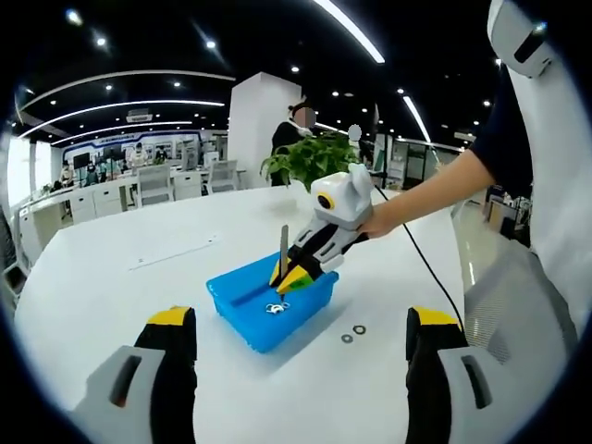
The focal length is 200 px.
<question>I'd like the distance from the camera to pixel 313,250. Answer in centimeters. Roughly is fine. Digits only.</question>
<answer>29</answer>
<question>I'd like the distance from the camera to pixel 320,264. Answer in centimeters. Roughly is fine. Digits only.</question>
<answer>25</answer>
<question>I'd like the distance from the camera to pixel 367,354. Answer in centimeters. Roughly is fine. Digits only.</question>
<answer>20</answer>
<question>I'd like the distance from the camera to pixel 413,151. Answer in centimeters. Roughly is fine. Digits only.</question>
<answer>450</answer>
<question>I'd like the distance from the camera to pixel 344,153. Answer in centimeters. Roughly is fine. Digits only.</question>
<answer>70</answer>
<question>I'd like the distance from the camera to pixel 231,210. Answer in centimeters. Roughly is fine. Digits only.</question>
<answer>78</answer>
